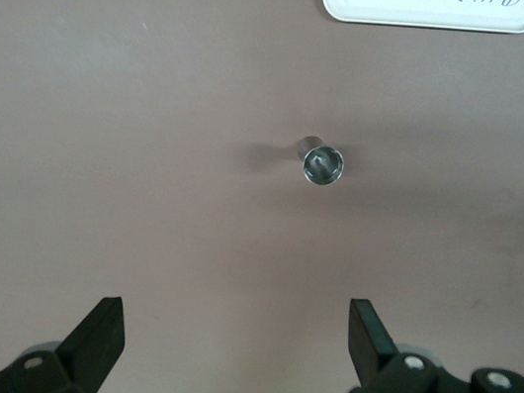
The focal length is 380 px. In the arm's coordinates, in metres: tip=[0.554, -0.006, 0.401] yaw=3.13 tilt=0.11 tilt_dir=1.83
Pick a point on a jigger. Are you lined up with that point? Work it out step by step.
Jigger: pixel (320, 162)
Spot straight below the gripper: (244, 165)
Error right in the picture ≈ 0.092 m
Error up in the picture ≈ 0.019 m
Picture right, in the arm's axes = (cos(yaw), sin(yaw)) = (cos(3.13), sin(3.13)) = (-1.000, 0.012)
Picture up, in the arm's axes = (-sin(yaw), cos(yaw)) = (-0.012, -1.000)
Move = error right × picture right + error up × picture up = 0.092 × (-1.000, 0.012) + 0.019 × (-0.012, -1.000) = (-0.092, -0.018) m
Goal = tip + move = (0.554, -0.006) + (-0.092, -0.018) = (0.462, -0.024) m
Length of the move = √((-0.092)² + (-0.018)²) = 0.094 m
Lined up (within 0.02 m)? 0.094 ≥ 0.02, so no
